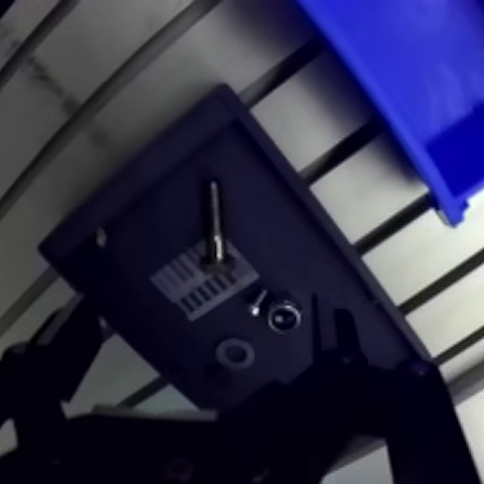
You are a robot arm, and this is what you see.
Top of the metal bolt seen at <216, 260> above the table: 0.023m
